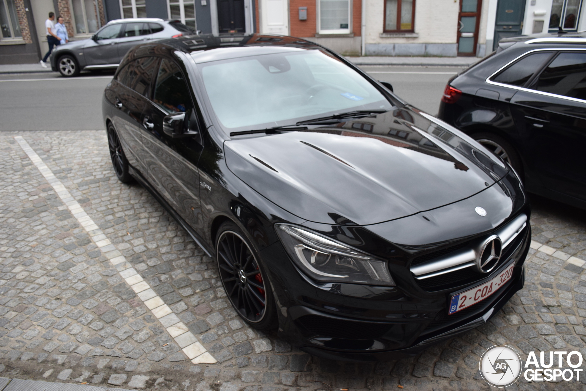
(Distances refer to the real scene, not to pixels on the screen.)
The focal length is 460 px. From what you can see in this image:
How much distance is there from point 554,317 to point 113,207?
4.19 metres

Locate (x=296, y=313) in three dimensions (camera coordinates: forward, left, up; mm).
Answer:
(2438, -17, -620)

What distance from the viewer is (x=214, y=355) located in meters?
2.87

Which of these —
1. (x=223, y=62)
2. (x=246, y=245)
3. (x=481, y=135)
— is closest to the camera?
(x=246, y=245)

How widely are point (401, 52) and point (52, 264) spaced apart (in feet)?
55.3

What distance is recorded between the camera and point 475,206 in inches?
100

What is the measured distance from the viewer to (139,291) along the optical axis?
3.54 metres

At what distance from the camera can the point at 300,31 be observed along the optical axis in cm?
1889

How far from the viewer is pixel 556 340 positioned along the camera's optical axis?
2.86 meters

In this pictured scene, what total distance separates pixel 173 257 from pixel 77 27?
66.0 ft

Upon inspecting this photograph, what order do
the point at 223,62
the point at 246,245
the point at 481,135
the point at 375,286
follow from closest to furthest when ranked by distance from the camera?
the point at 375,286
the point at 246,245
the point at 223,62
the point at 481,135

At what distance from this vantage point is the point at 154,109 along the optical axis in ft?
13.3

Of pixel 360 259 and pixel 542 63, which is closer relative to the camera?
pixel 360 259

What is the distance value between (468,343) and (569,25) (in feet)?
63.5

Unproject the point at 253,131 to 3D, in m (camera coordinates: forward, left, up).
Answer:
(3.25, 0.28, 0.45)

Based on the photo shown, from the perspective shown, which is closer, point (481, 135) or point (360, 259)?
point (360, 259)

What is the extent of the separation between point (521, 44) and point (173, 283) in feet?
13.0

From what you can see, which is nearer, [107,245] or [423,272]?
[423,272]

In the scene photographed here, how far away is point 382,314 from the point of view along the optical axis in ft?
7.54

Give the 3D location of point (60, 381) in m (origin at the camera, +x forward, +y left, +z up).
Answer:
(2.71, 1.35, -1.08)

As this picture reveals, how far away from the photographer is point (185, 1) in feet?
64.7

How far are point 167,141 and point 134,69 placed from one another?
1.53 metres

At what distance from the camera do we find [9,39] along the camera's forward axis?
19875 mm
